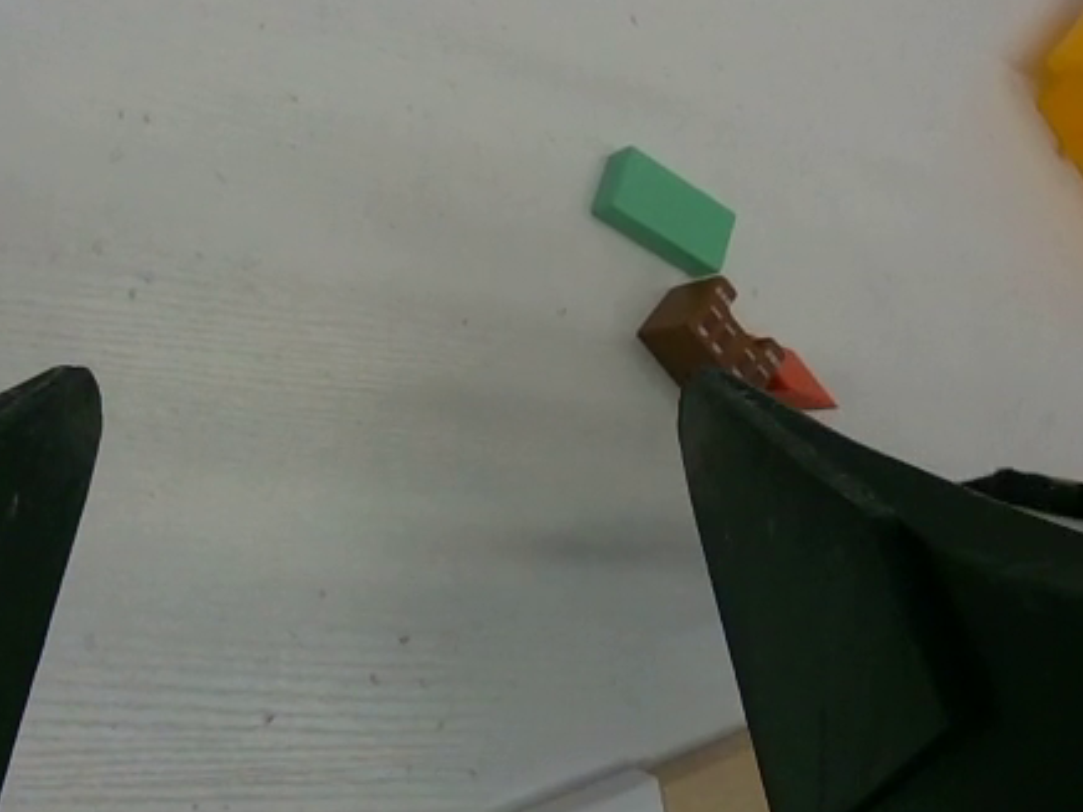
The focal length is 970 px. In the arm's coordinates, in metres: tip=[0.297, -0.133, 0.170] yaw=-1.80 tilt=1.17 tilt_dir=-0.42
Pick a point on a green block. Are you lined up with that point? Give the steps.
Green block: at (669, 217)
Where the gripper would land if lowered straight down: (161, 495)
Error right in the image: about 0.192 m
Error up in the image: about 0.116 m
Image right, in the arm's axes = (cos(yaw), sin(yaw)) = (cos(-1.80), sin(-1.80)) = (-0.227, -0.974)
Image up, in the arm's axes = (-sin(yaw), cos(yaw)) = (0.974, -0.227)
Move = error right * image right + error up * image up = 0.192 * (-0.227, -0.974) + 0.116 * (0.974, -0.227) = (0.069, -0.213) m
Target = tip + move = (0.297, -0.133) + (0.069, -0.213) = (0.366, -0.346) m
Distance to move = sqrt(0.069^2 + (-0.213)^2) = 0.224 m
Lined up (within 0.02 m)? 0.224 >= 0.02, so no
